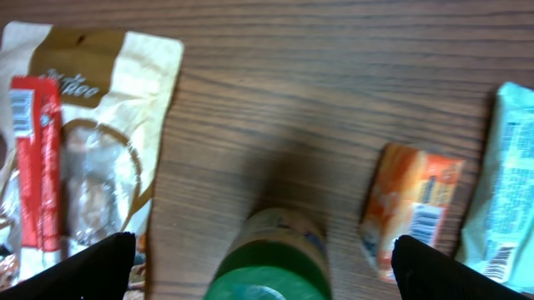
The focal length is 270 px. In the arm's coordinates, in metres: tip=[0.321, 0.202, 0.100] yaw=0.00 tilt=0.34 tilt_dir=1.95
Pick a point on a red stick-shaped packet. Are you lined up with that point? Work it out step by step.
Red stick-shaped packet: at (34, 95)
Going straight down, the gripper lands at: (284, 179)
Error right in the image: about -0.173 m
Error up in the image: about 0.061 m
Image right, in the arm's axes = (cos(yaw), sin(yaw)) = (cos(0.00), sin(0.00)) = (1.000, 0.000)
Image up, in the arm's axes = (-sin(yaw), cos(yaw)) = (0.000, 1.000)
Move = error right * image right + error up * image up = -0.173 * (1.000, 0.000) + 0.061 * (0.000, 1.000) = (-0.173, 0.061) m
Goal = tip + move = (0.321, 0.202) + (-0.173, 0.061) = (0.148, 0.263) m
Distance to move = sqrt((-0.173)^2 + 0.061^2) = 0.183 m
Lined up (within 0.02 m)? 0.183 >= 0.02, so no
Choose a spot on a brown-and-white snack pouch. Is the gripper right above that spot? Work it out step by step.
Brown-and-white snack pouch: at (113, 67)
Going straight down, the gripper lands at: (284, 179)
Error right in the image: about -0.123 m
Error up in the image: about 0.082 m
Image right, in the arm's axes = (cos(yaw), sin(yaw)) = (cos(0.00), sin(0.00)) = (1.000, 0.000)
Image up, in the arm's axes = (-sin(yaw), cos(yaw)) = (0.000, 1.000)
Move = error right * image right + error up * image up = -0.123 * (1.000, 0.000) + 0.082 * (0.000, 1.000) = (-0.123, 0.082) m
Goal = tip + move = (0.321, 0.202) + (-0.123, 0.082) = (0.198, 0.284) m
Distance to move = sqrt((-0.123)^2 + 0.082^2) = 0.148 m
Lined up (within 0.02 m)? 0.148 >= 0.02, so no
